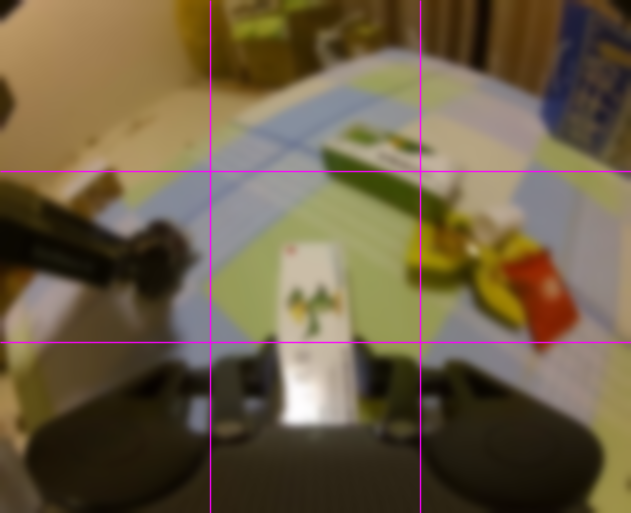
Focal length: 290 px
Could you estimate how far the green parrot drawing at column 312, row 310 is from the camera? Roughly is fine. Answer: Along the camera's viewing axis, the green parrot drawing at column 312, row 310 is 6 inches out.
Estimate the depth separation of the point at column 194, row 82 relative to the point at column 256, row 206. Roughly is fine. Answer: The depth gap between the point at column 256, row 206 and the farther point at column 194, row 82 is 41 inches.
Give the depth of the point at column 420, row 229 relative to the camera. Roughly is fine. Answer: Seen from the camera, the point at column 420, row 229 lies at a depth of 8 inches.
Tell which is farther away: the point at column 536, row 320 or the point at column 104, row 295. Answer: Of the pair the point at column 536, row 320 and the point at column 104, row 295, the one farther out is the point at column 104, row 295.
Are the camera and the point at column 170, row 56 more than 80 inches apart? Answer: nope
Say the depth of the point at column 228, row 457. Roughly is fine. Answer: The point at column 228, row 457 lies at roughly 2 inches from the camera.
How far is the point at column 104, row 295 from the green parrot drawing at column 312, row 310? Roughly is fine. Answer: Going straight from the point at column 104, row 295 to the green parrot drawing at column 312, row 310 covers 8 inches.
